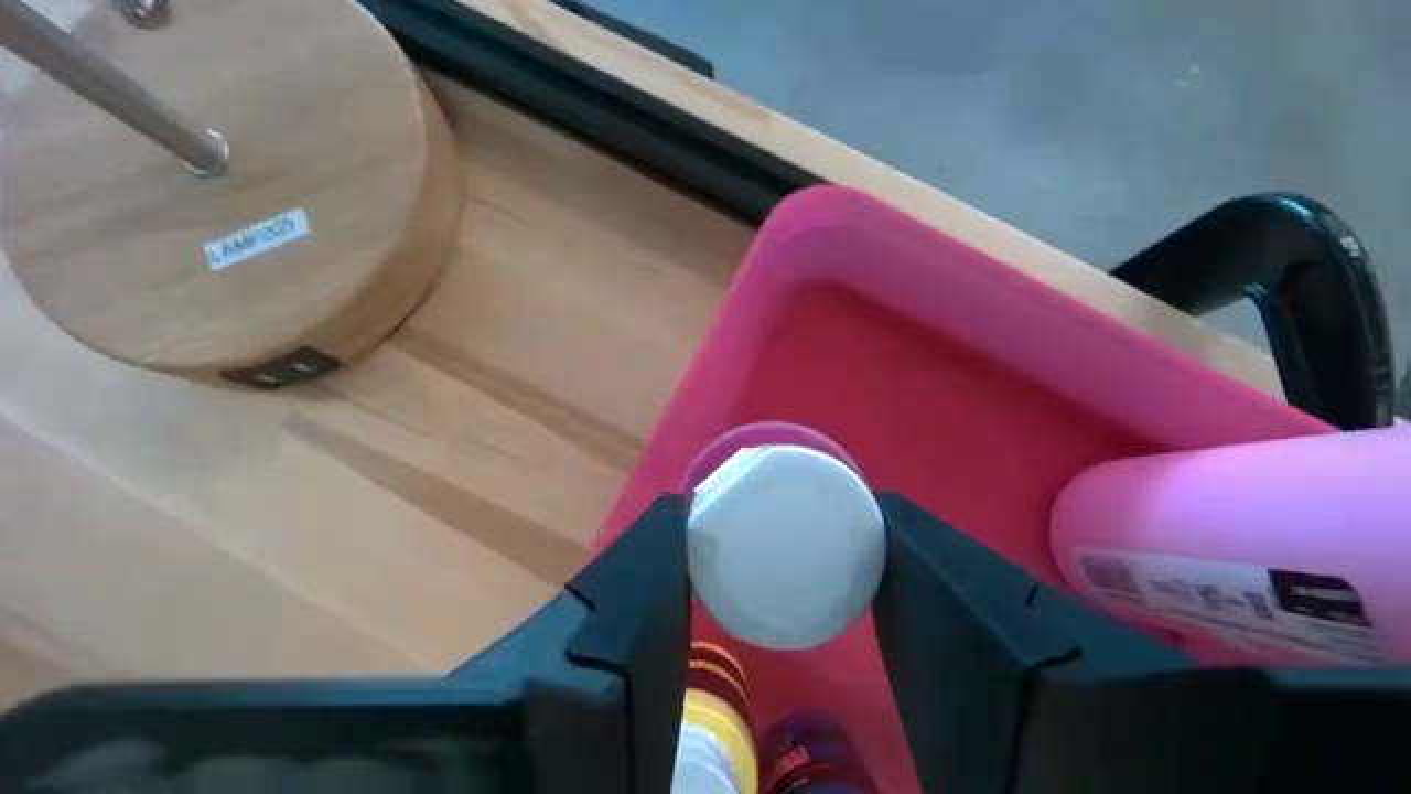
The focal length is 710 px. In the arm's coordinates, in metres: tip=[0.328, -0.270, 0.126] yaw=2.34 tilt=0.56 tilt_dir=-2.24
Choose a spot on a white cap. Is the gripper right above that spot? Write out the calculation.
White cap: pixel (785, 530)
Going straight down, the gripper lands at: (787, 517)
Error right in the picture ~ 0.000 m
Error up in the picture ~ -0.003 m
Picture right, in the arm's axes = (cos(yaw), sin(yaw)) = (cos(2.34), sin(2.34)) = (-0.696, 0.718)
Picture up, in the arm's axes = (-sin(yaw), cos(yaw)) = (-0.718, -0.696)
Move = error right * picture right + error up * picture up = 0.000 * (-0.696, 0.718) + (-0.003) * (-0.718, -0.696) = (0.002, 0.002) m
Target = tip + move = (0.328, -0.270) + (0.002, 0.002) = (0.330, -0.268) m
Length of the move = sqrt(0.002**2 + 0.002**2) = 0.003 m
Lined up (within 0.02 m)? 0.003 < 0.02, so yes
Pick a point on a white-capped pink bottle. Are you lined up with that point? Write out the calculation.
White-capped pink bottle: pixel (1237, 543)
Going straight down, the gripper lands at: (787, 517)
Error right in the picture ~ 0.093 m
Error up in the picture ~ -0.005 m
Picture right, in the arm's axes = (cos(yaw), sin(yaw)) = (cos(2.34), sin(2.34)) = (-0.696, 0.718)
Picture up, in the arm's axes = (-sin(yaw), cos(yaw)) = (-0.718, -0.696)
Move = error right * picture right + error up * picture up = 0.093 * (-0.696, 0.718) + (-0.005) * (-0.718, -0.696) = (-0.061, 0.070) m
Target = tip + move = (0.328, -0.270) + (-0.061, 0.070) = (0.267, -0.200) m
Length of the move = sqrt((-0.061)**2 + 0.070**2) = 0.093 m
Lined up (within 0.02 m)? 0.093 >= 0.02, so no
